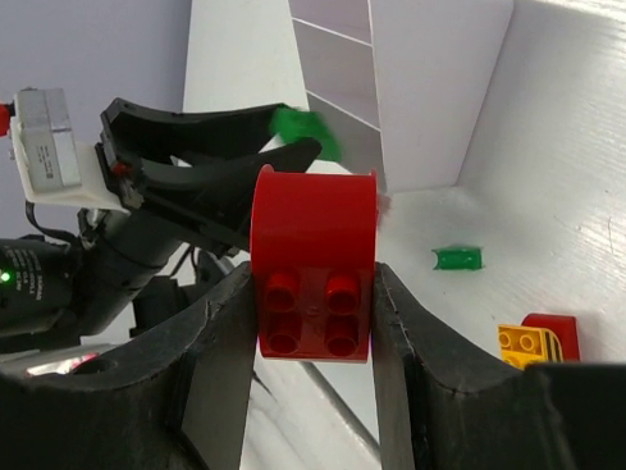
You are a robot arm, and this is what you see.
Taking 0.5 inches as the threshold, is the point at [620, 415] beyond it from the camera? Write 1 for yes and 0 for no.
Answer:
1
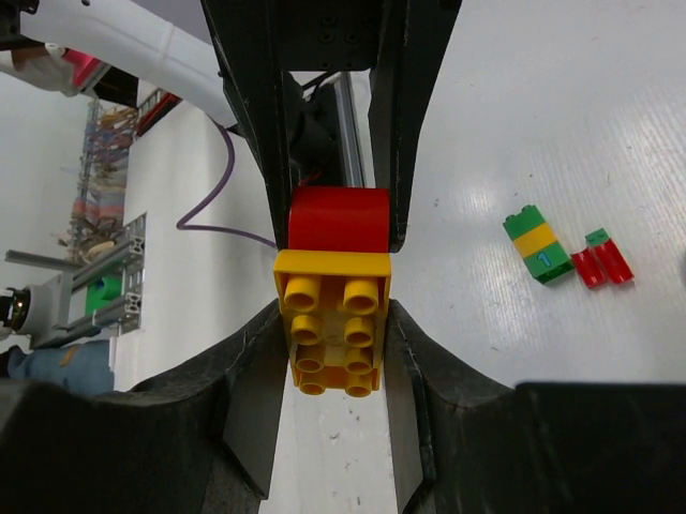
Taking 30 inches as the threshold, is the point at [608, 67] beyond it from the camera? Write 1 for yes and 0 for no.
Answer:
0
